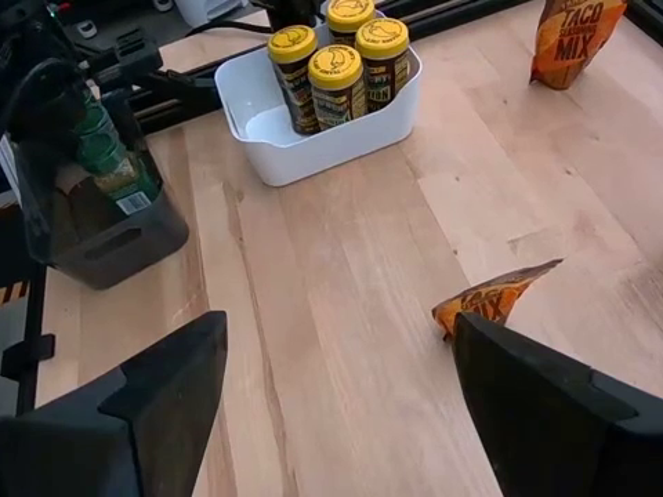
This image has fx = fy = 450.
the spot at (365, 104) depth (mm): 453
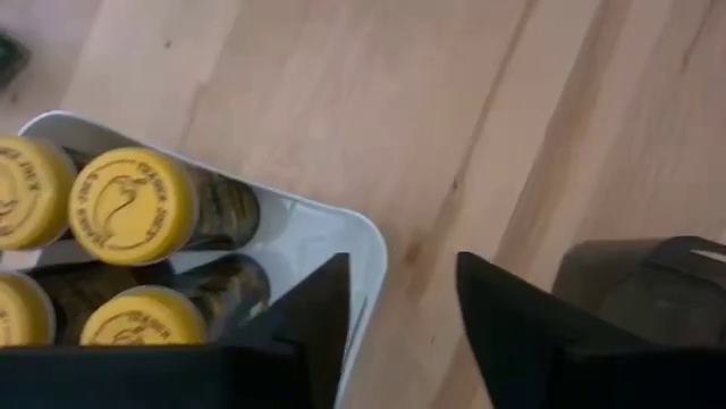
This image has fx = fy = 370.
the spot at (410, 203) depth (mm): 258
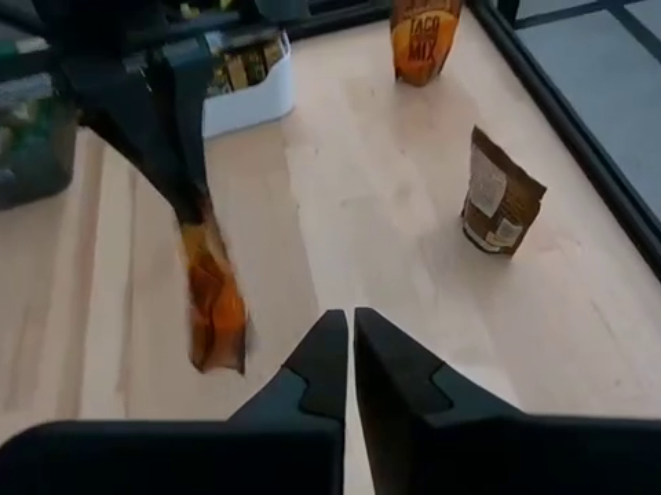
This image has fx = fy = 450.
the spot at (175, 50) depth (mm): 198
